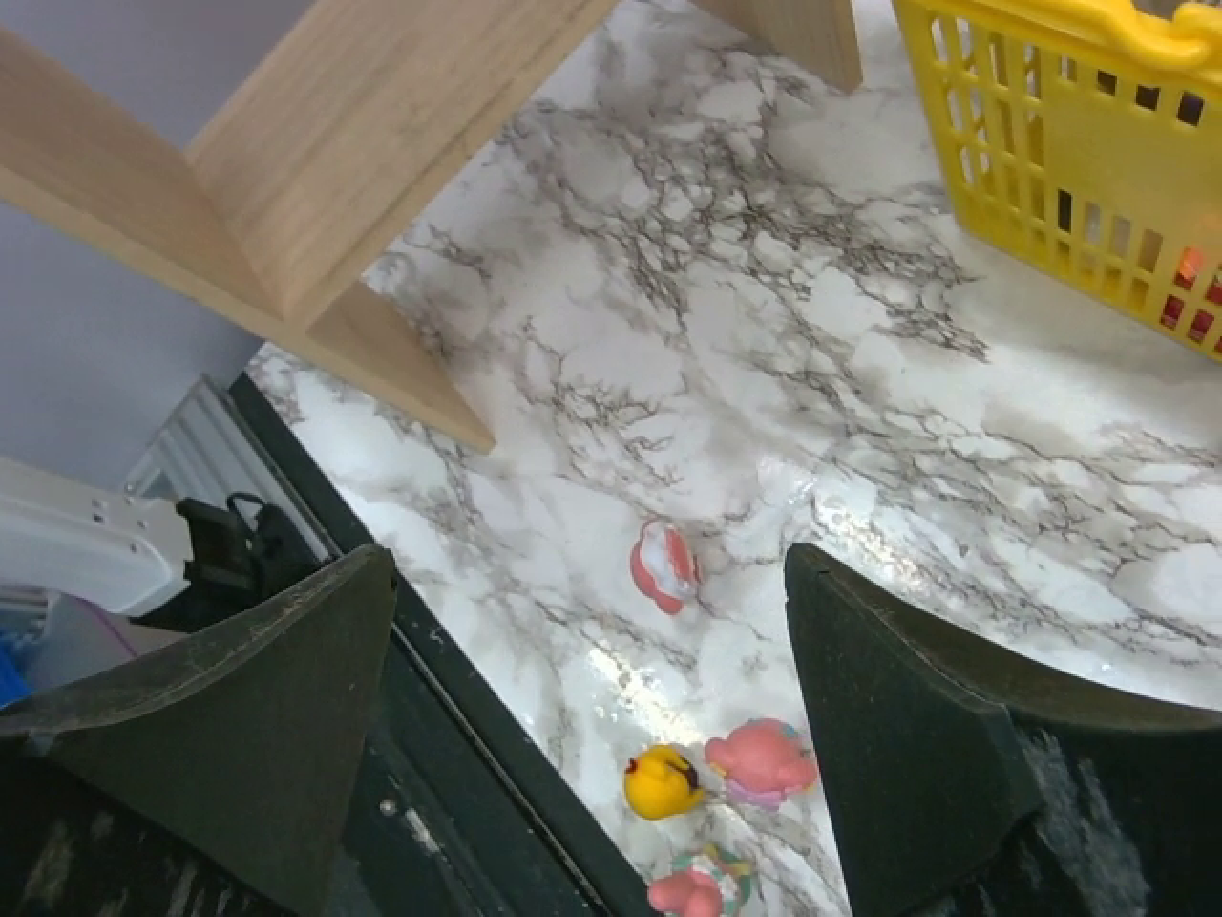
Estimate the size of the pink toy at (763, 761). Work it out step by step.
Physical size: about 4.7 cm
Endpoints: (726, 785), (799, 740)
Apparent size = sqrt((799 - 726)^2 + (785 - 740)^2) = 86 px
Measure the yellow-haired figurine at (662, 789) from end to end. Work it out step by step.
Physical size: about 3.7 cm
Endpoints: (647, 750), (673, 814)
Apparent size = sqrt((673 - 647)^2 + (814 - 750)^2) = 69 px
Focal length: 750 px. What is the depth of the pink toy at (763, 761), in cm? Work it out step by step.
Distance from the camera = focal length * physical size / apparent size = 750 * 4.7 / 86 = 41.0 cm
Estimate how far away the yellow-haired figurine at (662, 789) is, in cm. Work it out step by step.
Distance from the camera = focal length * physical size / apparent size = 750 * 3.7 / 69 = 40.2 cm
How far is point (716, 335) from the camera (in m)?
0.539
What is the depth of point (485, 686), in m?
0.536
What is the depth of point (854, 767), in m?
0.106
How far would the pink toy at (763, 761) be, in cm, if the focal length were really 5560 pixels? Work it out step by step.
Distance from the camera = focal length * physical size / apparent size = 5560 * 4.7 / 86 = 303.9 cm
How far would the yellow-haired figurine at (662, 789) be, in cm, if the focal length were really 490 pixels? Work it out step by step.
Distance from the camera = focal length * physical size / apparent size = 490 * 3.7 / 69 = 26.3 cm
